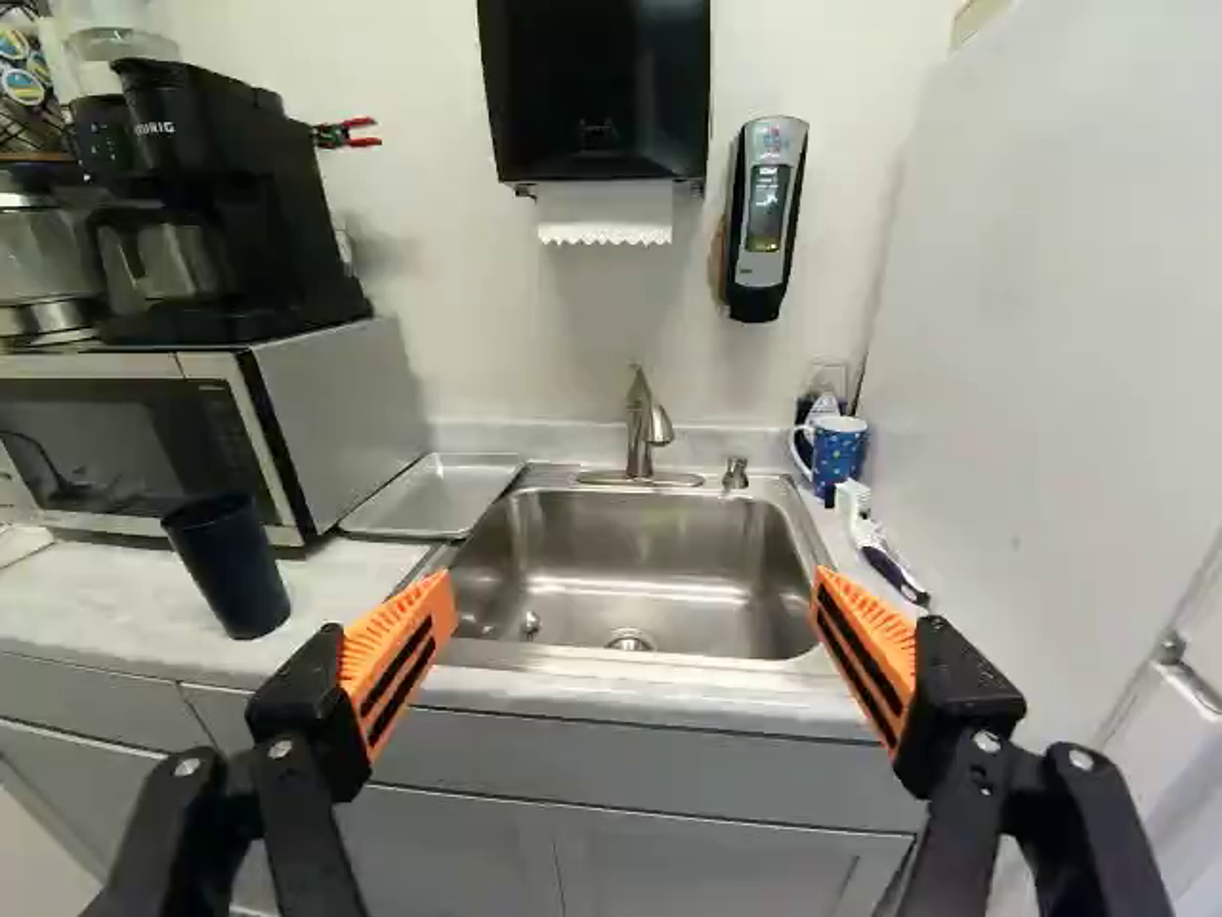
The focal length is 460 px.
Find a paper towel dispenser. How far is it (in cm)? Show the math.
Pixel: (596, 96)
Edge pixels: (485, 92), (709, 92)
Span in pixels = 709 - 485 = 224 px
Physical span: about 28.7 cm
Distance from the camera = focal length * physical span / span in pixels = 460 * 28.7 / 224 = 58.9 cm
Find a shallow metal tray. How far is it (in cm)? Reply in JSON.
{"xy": [436, 497], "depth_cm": 88.7}
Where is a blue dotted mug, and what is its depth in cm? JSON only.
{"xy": [837, 453], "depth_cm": 80.0}
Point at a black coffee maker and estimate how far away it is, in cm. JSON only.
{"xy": [201, 211], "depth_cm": 62.6}
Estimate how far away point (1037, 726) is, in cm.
39.5
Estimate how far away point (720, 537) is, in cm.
90.0
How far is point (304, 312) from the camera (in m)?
0.691
